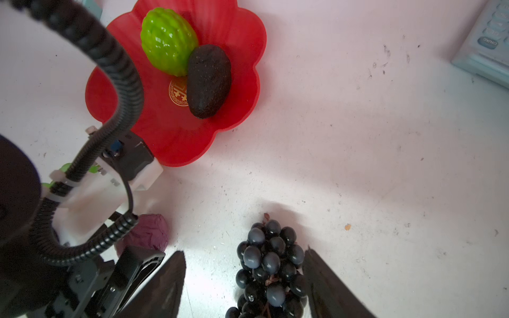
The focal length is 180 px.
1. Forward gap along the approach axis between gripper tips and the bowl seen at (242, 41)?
It's 225 millimeters.
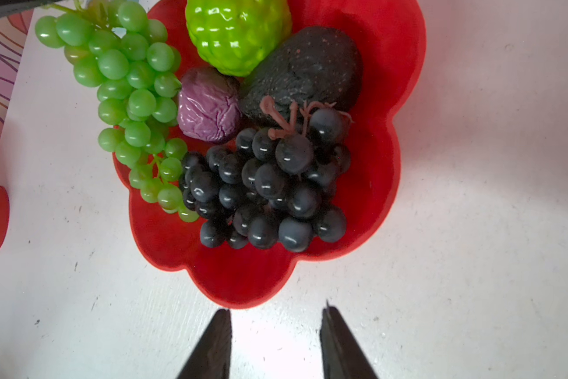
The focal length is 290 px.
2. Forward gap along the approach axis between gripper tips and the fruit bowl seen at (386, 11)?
It's 127 millimeters.
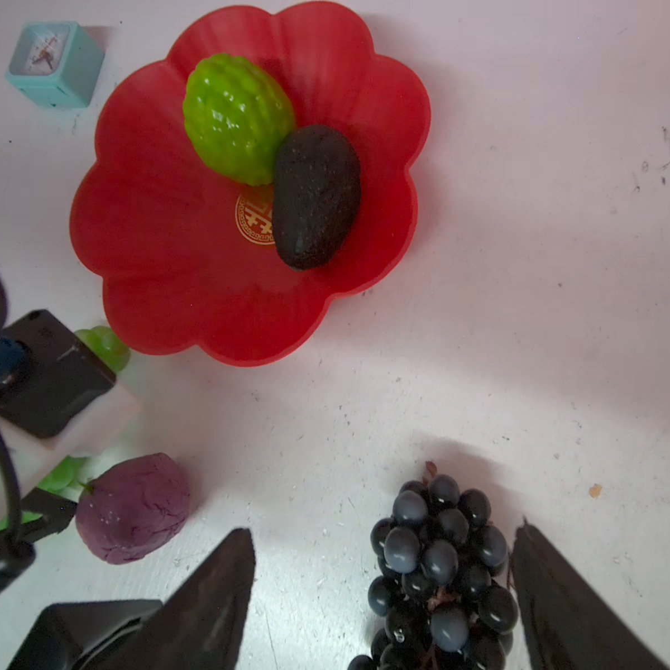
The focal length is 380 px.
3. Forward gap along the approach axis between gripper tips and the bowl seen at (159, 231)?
It's 239 millimeters.
